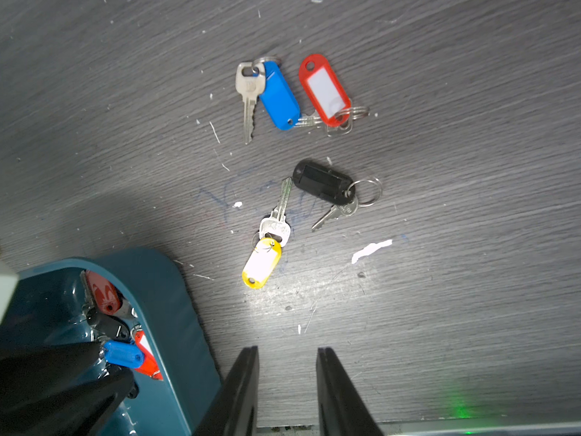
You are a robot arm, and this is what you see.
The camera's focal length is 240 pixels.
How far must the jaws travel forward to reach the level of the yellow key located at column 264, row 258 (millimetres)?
109 millimetres
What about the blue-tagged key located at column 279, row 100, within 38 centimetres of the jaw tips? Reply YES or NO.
YES
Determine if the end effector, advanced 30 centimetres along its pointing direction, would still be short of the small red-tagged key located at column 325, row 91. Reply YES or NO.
NO
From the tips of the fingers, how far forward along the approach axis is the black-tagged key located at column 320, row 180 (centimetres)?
11.4 centimetres
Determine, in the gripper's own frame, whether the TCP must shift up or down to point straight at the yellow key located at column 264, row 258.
down
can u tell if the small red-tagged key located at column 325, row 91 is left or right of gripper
right
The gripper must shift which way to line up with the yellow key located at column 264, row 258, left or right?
left
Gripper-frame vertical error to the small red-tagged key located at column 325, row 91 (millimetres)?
up: 86 millimetres
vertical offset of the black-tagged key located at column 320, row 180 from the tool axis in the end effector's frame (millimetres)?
up: 30 millimetres
